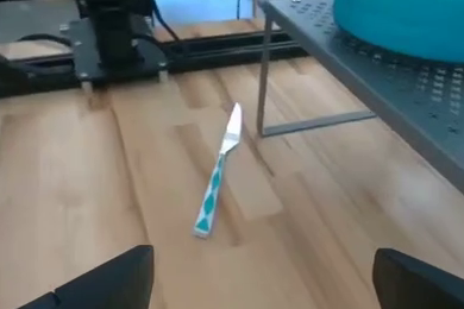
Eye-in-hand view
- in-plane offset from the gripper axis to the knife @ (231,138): left by 16mm, down by 43mm
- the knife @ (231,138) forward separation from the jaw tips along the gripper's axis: 359mm
